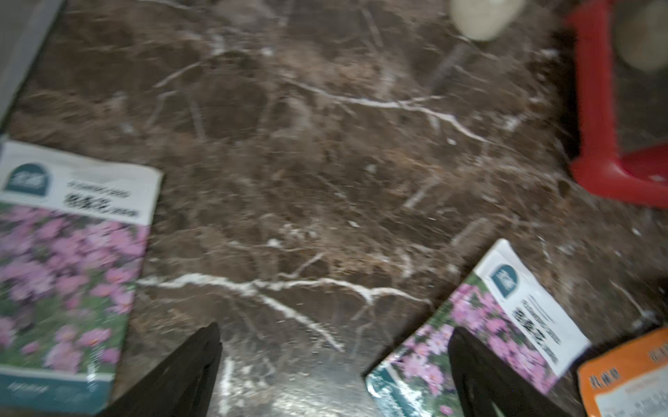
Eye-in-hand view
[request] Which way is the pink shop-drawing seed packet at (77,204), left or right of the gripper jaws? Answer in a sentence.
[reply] The pink shop-drawing seed packet at (77,204) is positioned to the gripper's left.
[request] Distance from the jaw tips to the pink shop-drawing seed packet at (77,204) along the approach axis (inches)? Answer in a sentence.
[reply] The approach depth from the fingertips to the pink shop-drawing seed packet at (77,204) is about 3.8 inches.
